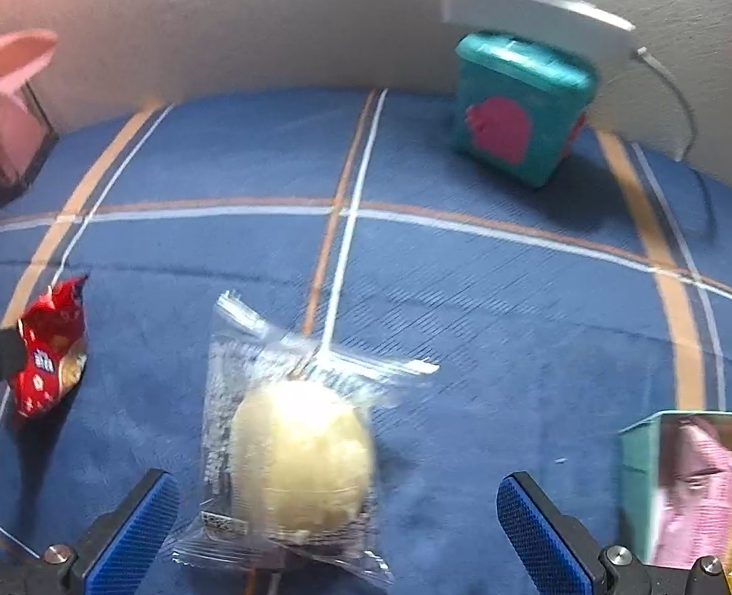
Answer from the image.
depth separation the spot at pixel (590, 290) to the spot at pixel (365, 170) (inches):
1.9
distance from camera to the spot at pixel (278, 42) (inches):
10.5
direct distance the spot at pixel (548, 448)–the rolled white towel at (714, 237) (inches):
Not visible
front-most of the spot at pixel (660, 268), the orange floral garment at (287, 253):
Orange floral garment not visible
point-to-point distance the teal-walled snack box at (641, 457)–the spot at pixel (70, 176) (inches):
17.8
